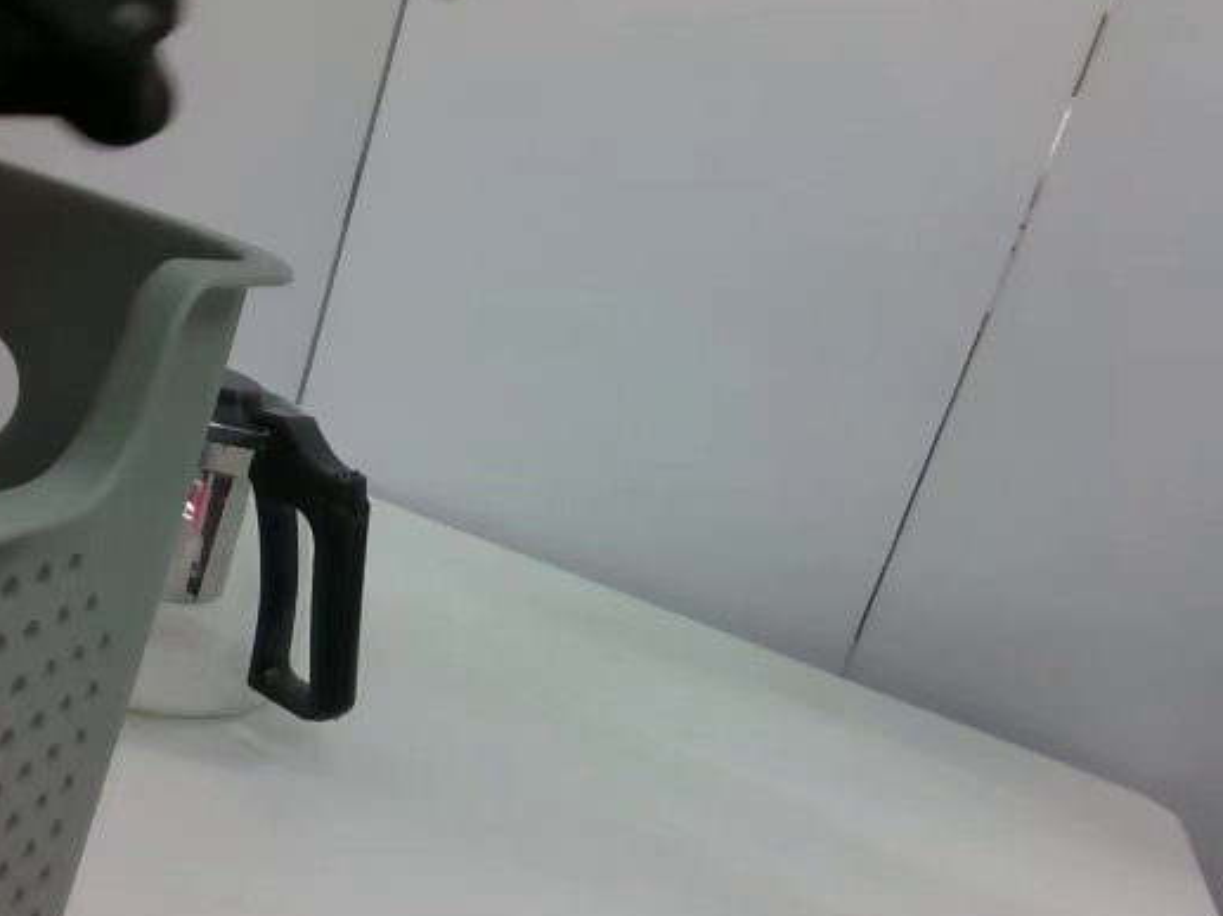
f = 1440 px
Prompt: What is the maximum extent of the black handle @ (294, 469) (cm)? Tell me briefly.
Response: close to 10.7 cm

Prompt: For this image, determine the depth of the black handle @ (294, 469). Give it in cm. Tell me briefly.
Response: Around 49.9 cm.

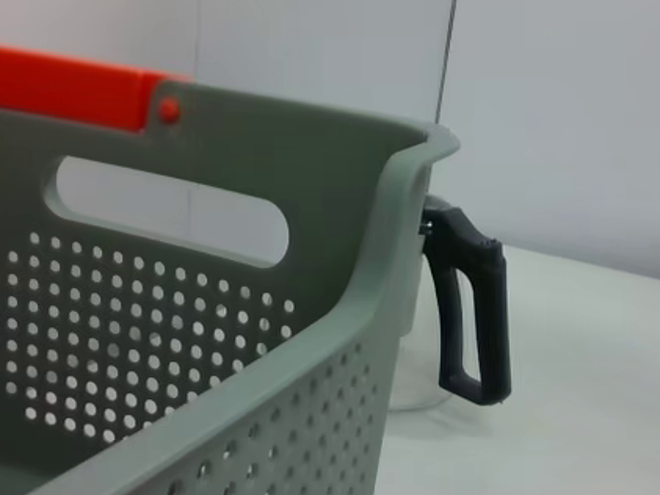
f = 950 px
Prompt: For this image, determine the depth of the black handle. Give it in cm. Tell me briefly.
Response: Around 50.3 cm.

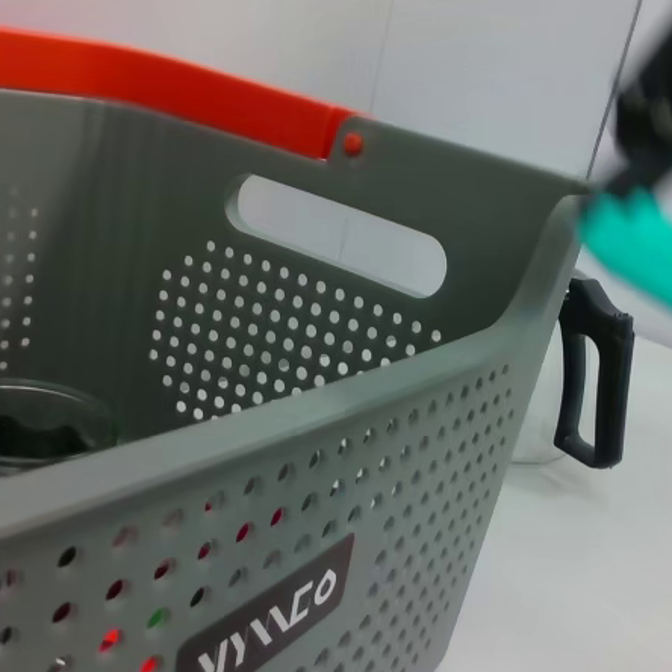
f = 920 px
Prompt: For this image, determine the depth of the black handle @ (591, 317). Give it in cm. Tell me briefly.
Response: Around 51.3 cm.

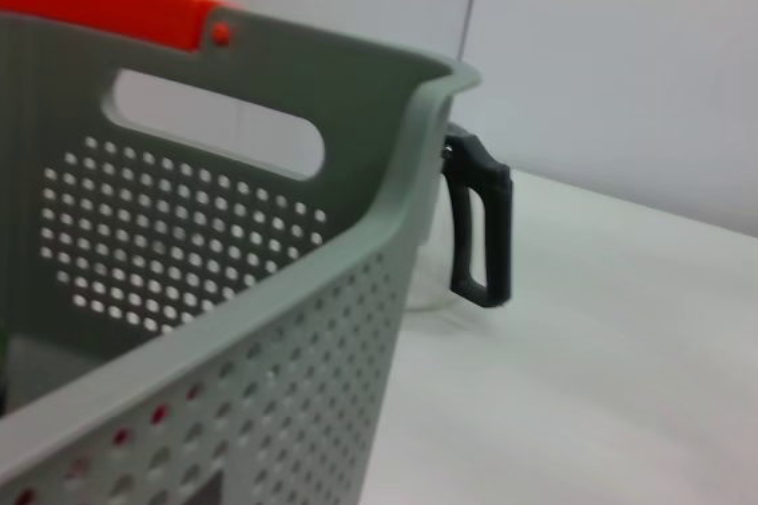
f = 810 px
Prompt: For this image, determine the depth of the black handle @ (469, 167). Give it in cm. Tell me briefly.
Response: Around 48.7 cm.

